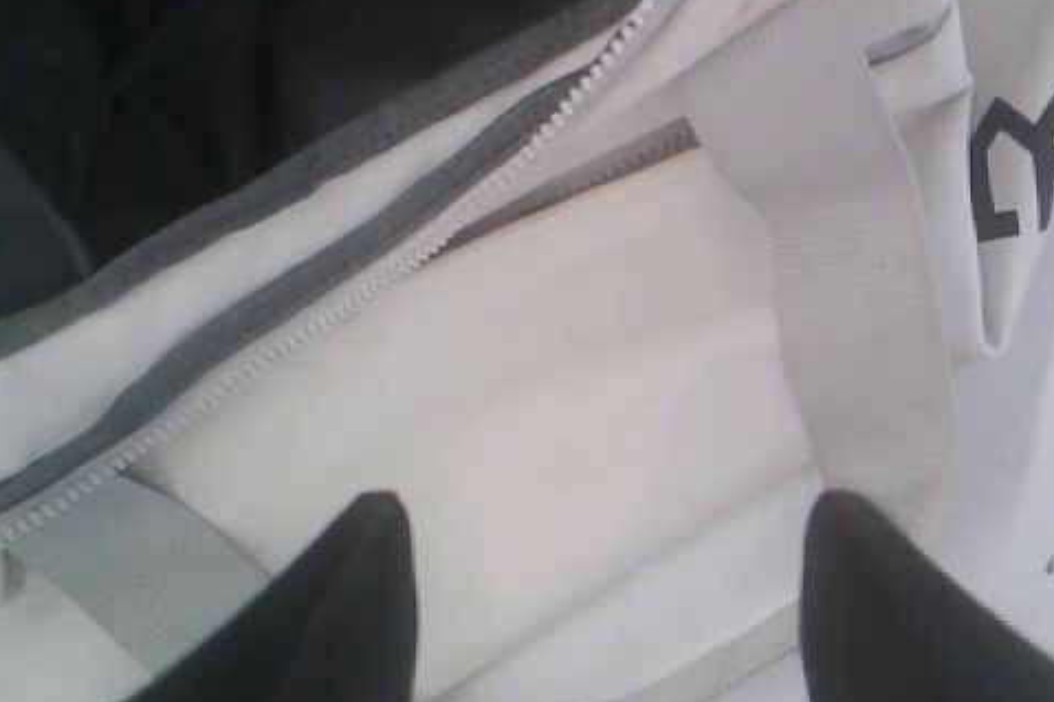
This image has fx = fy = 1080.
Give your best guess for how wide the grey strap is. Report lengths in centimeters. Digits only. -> 3.9
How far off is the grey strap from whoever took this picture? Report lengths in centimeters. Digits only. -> 24.5
